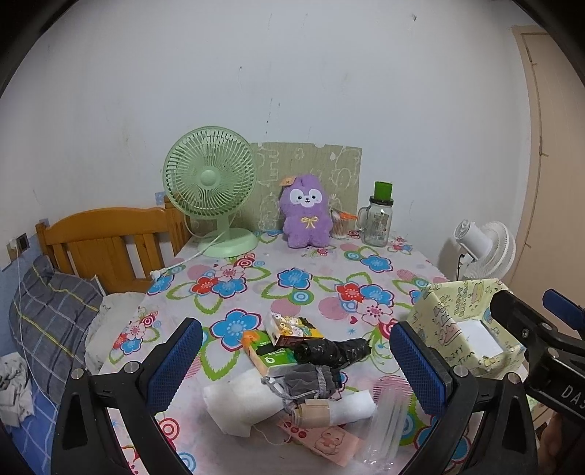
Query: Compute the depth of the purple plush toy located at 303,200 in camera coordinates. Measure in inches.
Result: 24.2 inches
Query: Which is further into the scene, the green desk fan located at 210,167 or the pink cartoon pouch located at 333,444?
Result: the green desk fan
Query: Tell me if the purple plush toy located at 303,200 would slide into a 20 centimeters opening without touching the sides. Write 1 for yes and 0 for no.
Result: 1
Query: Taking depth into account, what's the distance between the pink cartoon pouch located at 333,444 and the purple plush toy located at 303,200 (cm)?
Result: 56.6 centimeters
